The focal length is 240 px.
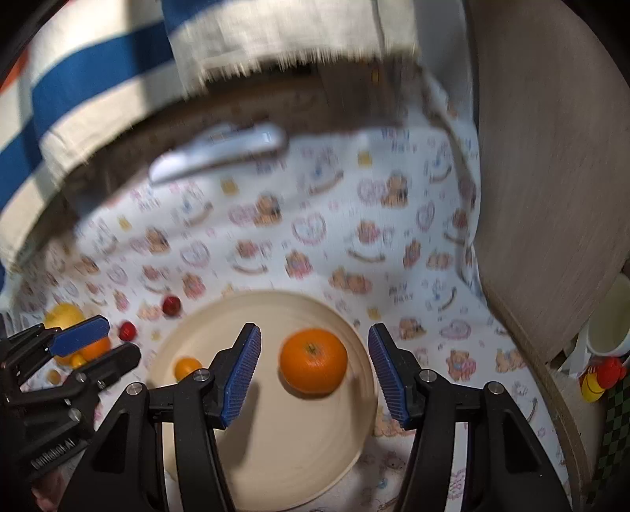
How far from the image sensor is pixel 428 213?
239 mm

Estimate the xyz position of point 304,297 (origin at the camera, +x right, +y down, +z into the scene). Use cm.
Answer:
(-0.9, 2.8, 21.5)

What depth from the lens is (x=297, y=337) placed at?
165 millimetres

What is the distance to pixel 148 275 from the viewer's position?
0.249 meters

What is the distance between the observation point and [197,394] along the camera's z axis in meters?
0.063

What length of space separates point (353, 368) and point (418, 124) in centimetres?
24.8

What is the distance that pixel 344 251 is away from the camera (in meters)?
0.250

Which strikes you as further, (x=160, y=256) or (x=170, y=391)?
(x=160, y=256)

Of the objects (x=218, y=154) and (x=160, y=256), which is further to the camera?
(x=160, y=256)

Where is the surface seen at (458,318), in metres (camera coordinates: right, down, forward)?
(0.154, 0.056, 0.223)

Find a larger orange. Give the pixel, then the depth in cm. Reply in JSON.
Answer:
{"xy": [314, 361], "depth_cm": 15.1}

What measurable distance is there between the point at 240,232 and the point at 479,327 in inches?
10.46

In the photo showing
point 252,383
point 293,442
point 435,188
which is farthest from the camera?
point 435,188

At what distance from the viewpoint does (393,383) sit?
0.071m

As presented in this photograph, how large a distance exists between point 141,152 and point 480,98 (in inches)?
17.10

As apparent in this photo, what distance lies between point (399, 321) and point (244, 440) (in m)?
0.192

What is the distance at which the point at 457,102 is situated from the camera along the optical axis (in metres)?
0.182

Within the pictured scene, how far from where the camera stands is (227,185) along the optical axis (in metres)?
0.204
